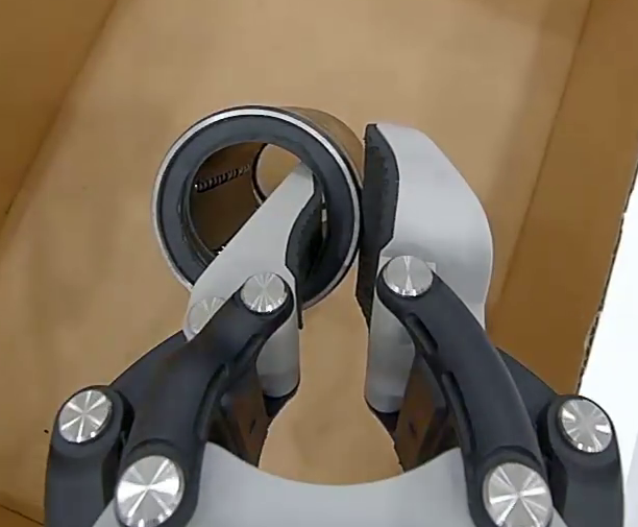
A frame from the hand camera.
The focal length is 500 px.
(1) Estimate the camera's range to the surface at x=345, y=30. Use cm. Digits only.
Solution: 20.9
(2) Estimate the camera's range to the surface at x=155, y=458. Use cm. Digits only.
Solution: 6.8
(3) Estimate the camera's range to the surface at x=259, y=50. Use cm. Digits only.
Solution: 20.8
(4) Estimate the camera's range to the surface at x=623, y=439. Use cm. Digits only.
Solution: 23.4
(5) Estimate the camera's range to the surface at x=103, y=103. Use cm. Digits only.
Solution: 20.6
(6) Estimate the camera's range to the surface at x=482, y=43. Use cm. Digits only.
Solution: 21.1
